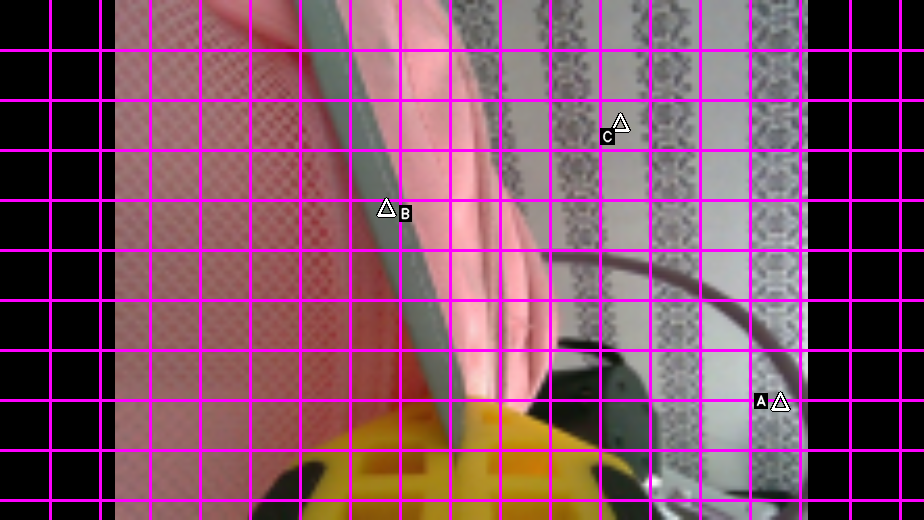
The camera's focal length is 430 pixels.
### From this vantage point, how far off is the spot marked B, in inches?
3.0

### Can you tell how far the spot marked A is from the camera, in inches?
27.1

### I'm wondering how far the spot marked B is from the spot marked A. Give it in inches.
33.6

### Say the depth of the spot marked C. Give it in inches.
25.5

